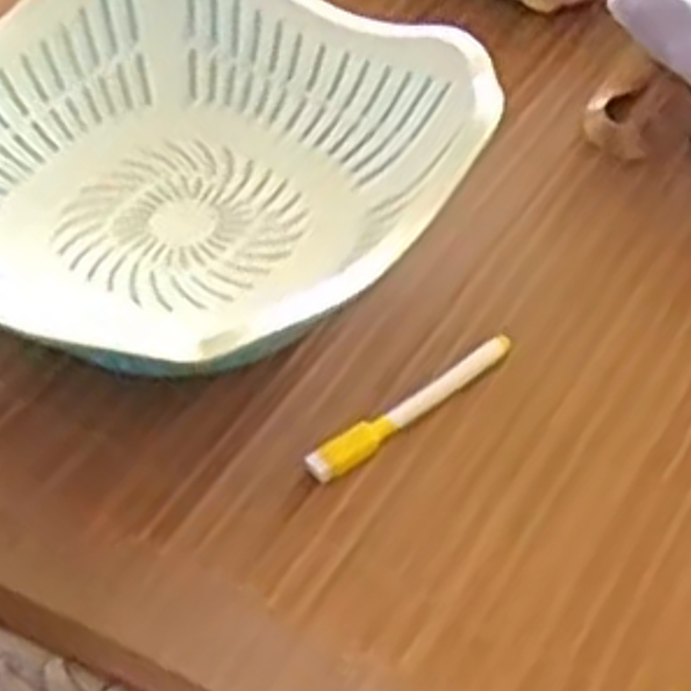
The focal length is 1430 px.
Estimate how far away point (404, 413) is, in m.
0.645
